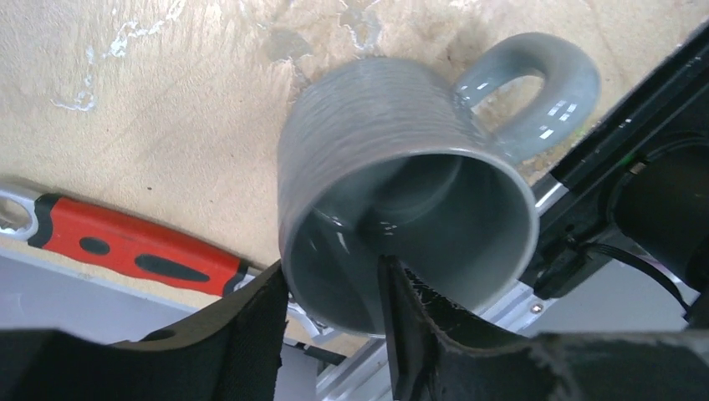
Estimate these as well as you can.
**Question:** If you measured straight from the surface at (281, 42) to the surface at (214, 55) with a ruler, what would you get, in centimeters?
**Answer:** ~3.0 cm

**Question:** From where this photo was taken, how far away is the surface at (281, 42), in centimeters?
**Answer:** ~16.0 cm

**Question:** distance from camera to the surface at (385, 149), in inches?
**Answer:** ~4.1 in

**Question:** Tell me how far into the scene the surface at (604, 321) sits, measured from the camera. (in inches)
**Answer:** ~12.2 in

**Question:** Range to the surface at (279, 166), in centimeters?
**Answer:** ~15.4 cm

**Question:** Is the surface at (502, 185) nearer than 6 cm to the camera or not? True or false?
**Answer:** false

